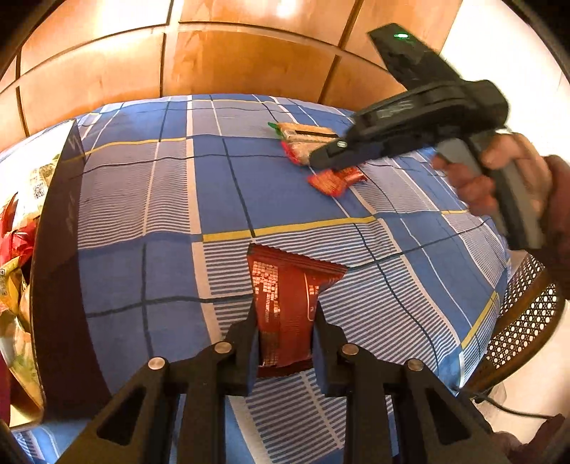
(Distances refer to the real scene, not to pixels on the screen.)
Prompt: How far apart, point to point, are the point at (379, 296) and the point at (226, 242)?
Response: About 0.118 m.

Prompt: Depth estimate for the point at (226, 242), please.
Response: About 0.146 m.

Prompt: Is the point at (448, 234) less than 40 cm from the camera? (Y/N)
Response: Y.

